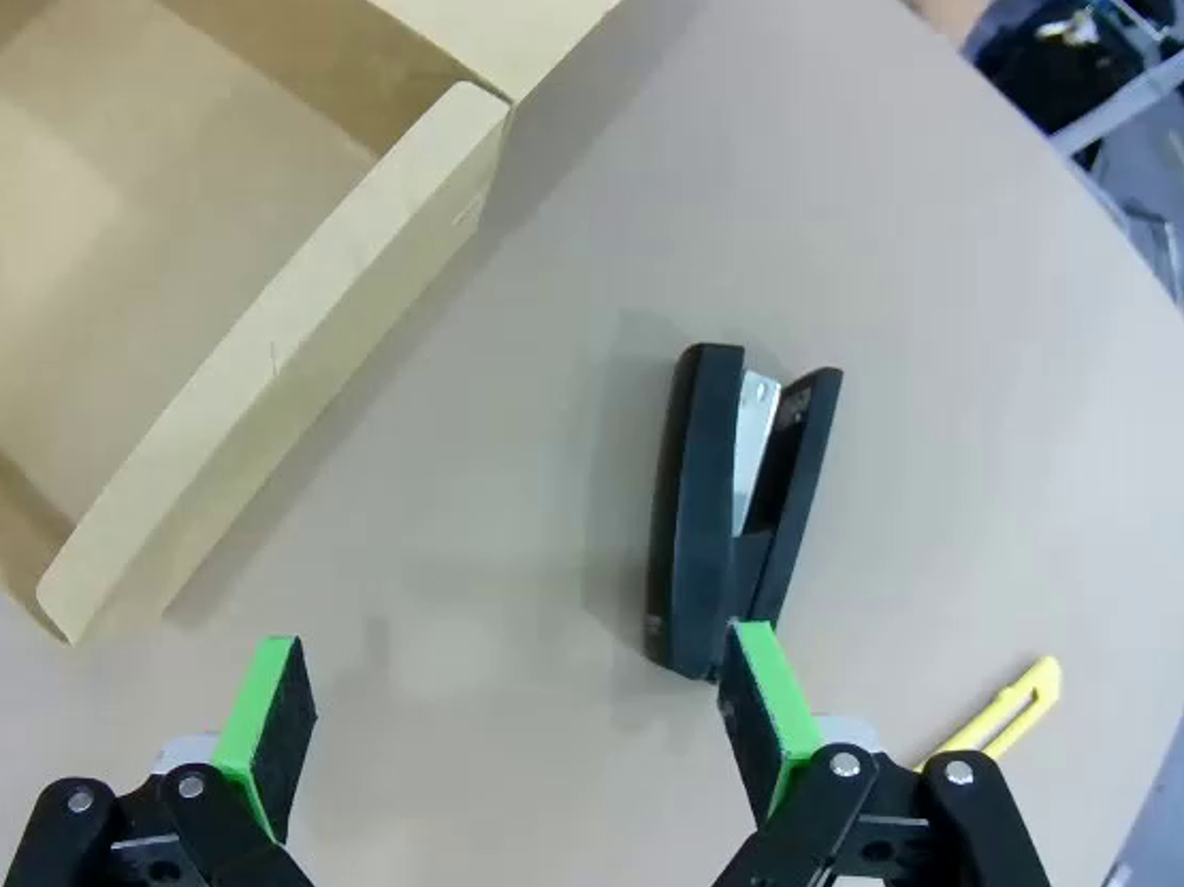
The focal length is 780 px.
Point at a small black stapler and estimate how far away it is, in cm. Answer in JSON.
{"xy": [739, 506], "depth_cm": 25.5}
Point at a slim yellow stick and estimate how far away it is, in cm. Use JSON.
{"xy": [1005, 708], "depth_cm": 27.8}
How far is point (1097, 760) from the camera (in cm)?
29.0
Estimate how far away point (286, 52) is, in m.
0.250
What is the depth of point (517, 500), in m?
0.267
